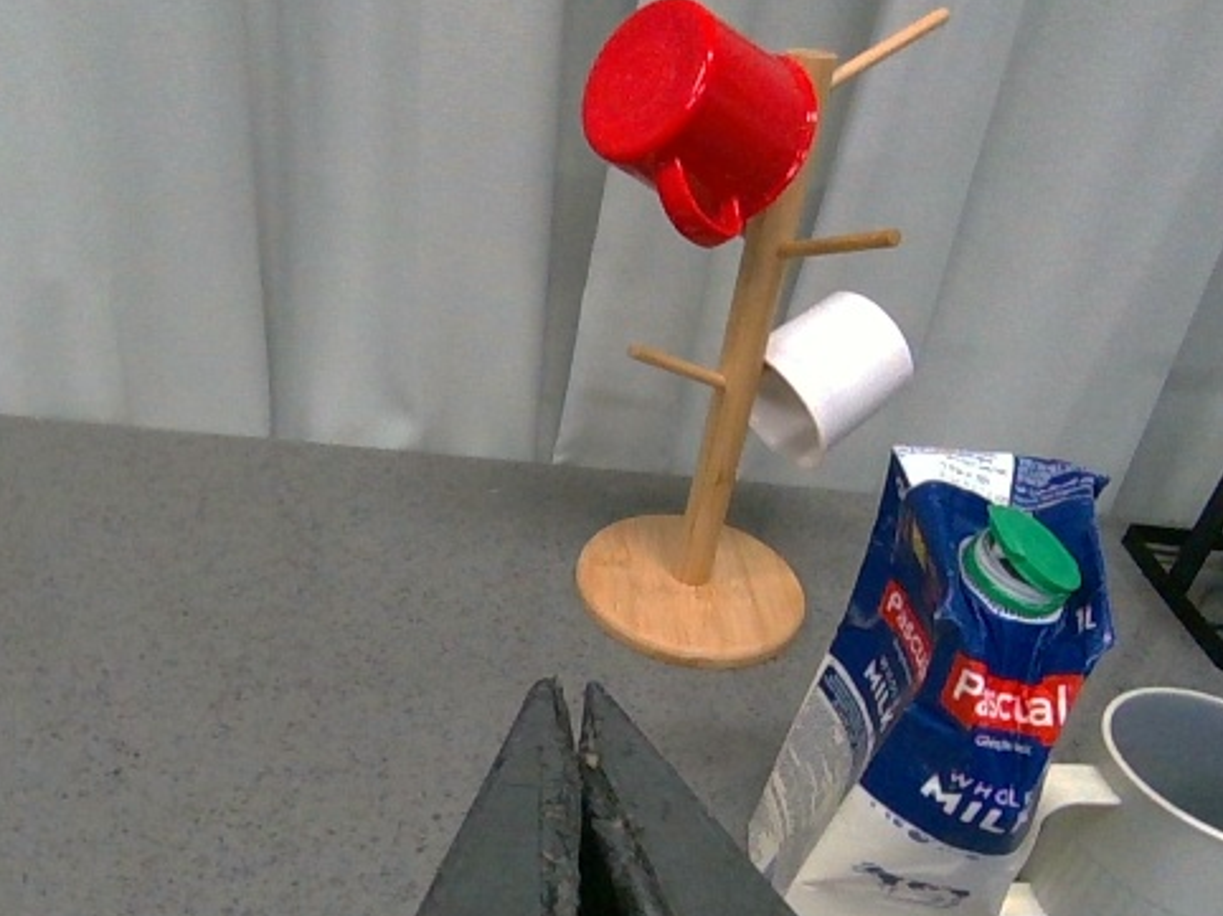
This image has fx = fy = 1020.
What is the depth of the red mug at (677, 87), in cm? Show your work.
Physical size ≈ 9.1 cm
Opposite edges: (617, 29), (781, 188)
Size in pixels = √((781 - 617)² + (188 - 29)²) = 228 px
Depth = focal length · physical size / size in pixels = 1020 · 9.1 / 228 = 40.7 cm
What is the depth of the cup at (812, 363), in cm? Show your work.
Physical size ≈ 6.3 cm
Opposite edges: (780, 329), (864, 420)
Size in pixels = √((864 - 780)² + (420 - 329)²) = 124 px
Depth = focal length · physical size / size in pixels = 1020 · 6.3 / 124 = 51.8 cm
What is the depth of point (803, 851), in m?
0.369
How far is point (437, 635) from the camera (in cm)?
54.5
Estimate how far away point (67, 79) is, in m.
0.589
